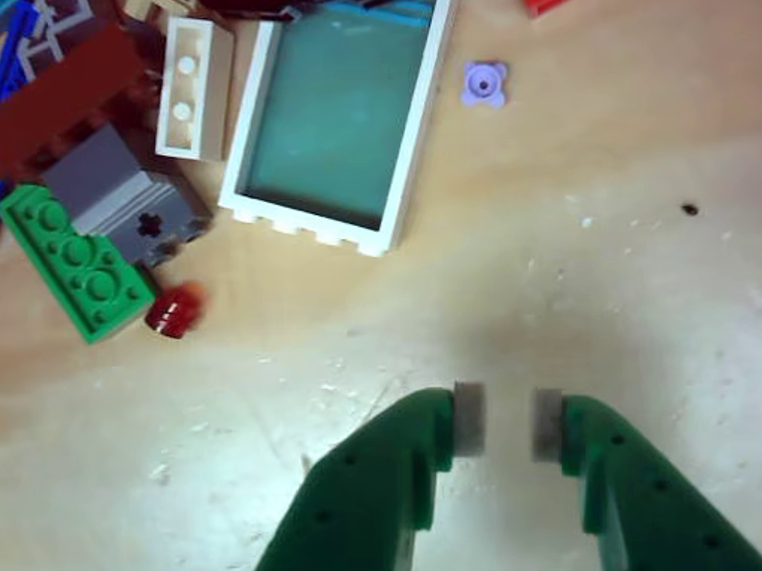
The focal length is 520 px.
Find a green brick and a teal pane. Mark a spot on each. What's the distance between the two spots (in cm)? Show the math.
Green brick: at (57, 257), depth ≈ 16.7 cm
Teal pane: at (341, 123), depth ≈ 16.3 cm
Offset in the image plane ≈ 10.1 cm
Depth offset = 16.7 - 16.3 = 0.4 cm
Straight-line distance = √(offset in the image plane² + depth offset²) = √(10.1² + 0.4²) = 10.1 cm
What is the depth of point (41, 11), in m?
0.165
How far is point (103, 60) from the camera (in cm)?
15.5
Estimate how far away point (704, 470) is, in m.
0.157
